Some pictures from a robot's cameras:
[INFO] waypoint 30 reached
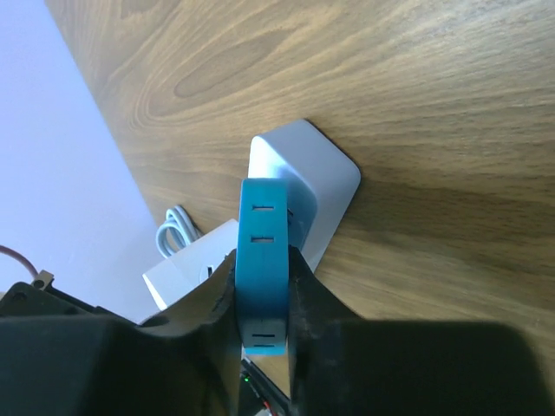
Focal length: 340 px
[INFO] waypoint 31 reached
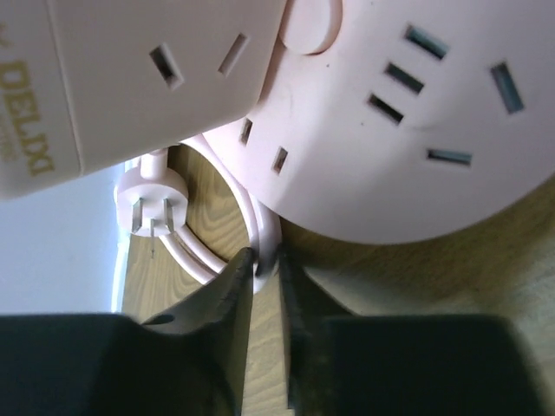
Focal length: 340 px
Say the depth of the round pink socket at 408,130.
Approximately 6 cm.
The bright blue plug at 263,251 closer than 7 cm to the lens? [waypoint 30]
No.
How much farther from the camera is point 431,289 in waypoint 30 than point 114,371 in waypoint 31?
10 cm.
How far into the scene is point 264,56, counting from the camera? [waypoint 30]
Approximately 16 cm.
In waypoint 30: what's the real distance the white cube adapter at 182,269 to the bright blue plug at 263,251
Approximately 8 cm.
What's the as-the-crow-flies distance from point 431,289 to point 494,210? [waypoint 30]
Approximately 5 cm.
